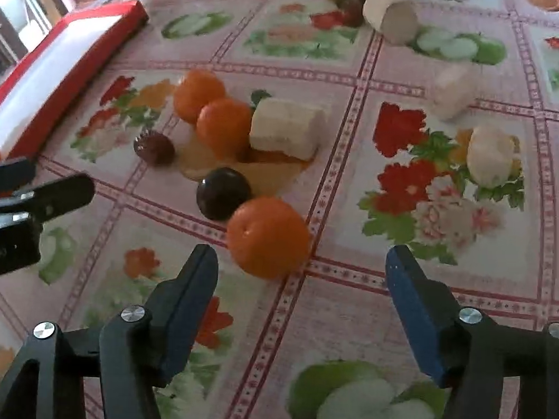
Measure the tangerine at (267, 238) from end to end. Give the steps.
Real span ≈ 3.5 cm
Opposite edges: (249, 200), (285, 275)
Span in pixels = sqrt((285 - 249)^2 + (275 - 200)^2) = 83 px
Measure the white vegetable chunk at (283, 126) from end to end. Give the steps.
Real span ≈ 3.9 cm
Opposite edges: (251, 120), (322, 135)
Span in pixels = sqrt((322 - 251)^2 + (135 - 120)^2) = 73 px
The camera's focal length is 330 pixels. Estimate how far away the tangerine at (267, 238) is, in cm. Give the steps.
Distance = focal length * real span / span in pixels = 330 * 3.5 / 83 = 13.9 cm
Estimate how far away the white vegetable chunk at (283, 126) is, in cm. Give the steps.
Distance = focal length * real span / span in pixels = 330 * 3.9 / 73 = 17.6 cm
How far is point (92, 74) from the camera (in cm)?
27.3
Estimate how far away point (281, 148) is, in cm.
17.5
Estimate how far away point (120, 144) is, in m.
0.216
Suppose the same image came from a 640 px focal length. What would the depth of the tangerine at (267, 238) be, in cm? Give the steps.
Distance = focal length * real span / span in pixels = 640 * 3.5 / 83 = 27.0 cm
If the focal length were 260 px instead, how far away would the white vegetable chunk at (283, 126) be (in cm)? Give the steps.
Distance = focal length * real span / span in pixels = 260 * 3.9 / 73 = 13.9 cm
